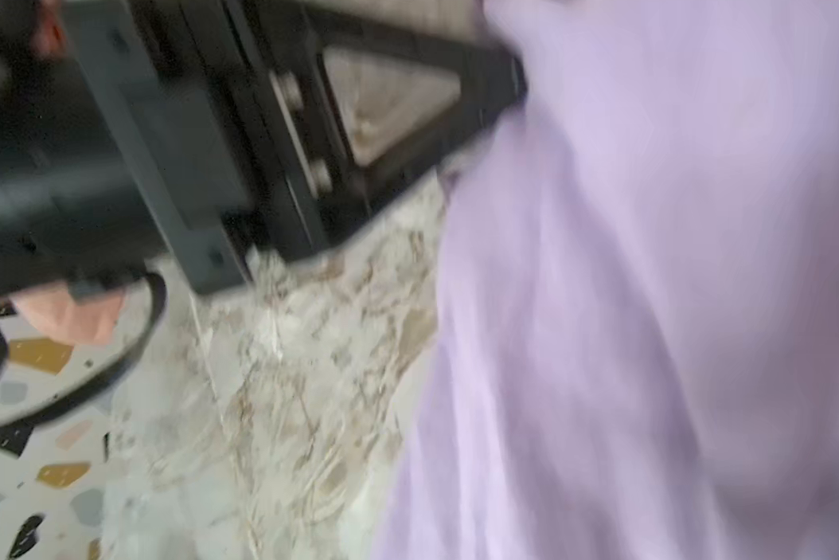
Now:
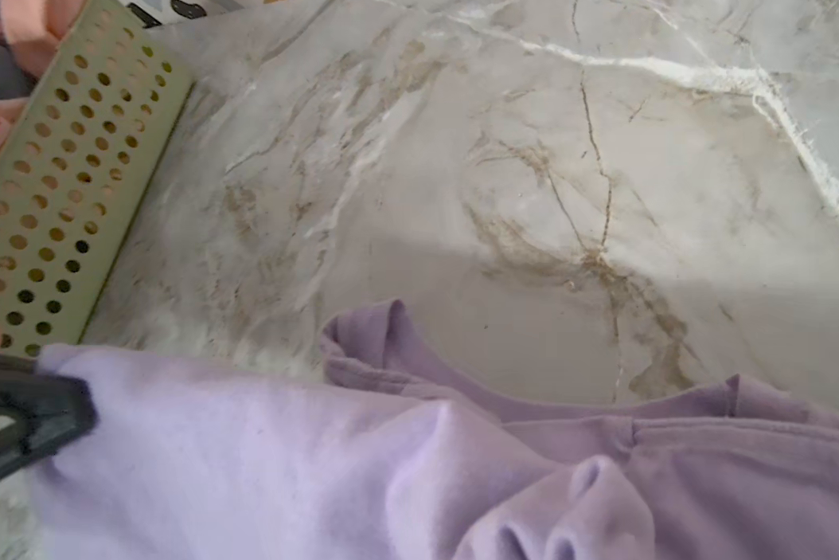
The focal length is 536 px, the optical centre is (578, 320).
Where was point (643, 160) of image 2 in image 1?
out of view
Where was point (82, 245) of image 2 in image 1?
hidden
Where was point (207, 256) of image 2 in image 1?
hidden
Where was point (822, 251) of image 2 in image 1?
out of view
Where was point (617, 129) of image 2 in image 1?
out of view
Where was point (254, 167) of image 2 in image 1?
out of view
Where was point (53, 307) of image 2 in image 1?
hidden
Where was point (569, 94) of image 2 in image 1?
out of view
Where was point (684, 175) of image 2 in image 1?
out of view
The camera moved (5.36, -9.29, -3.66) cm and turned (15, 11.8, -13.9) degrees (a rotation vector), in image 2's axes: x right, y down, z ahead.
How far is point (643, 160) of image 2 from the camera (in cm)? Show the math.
Match in image 1: out of view, so can't triangulate
Estimated depth ≈ 23.5 cm
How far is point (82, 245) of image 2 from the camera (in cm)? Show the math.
Match in image 1: hidden, so can't triangulate
Estimated depth ≈ 38.6 cm
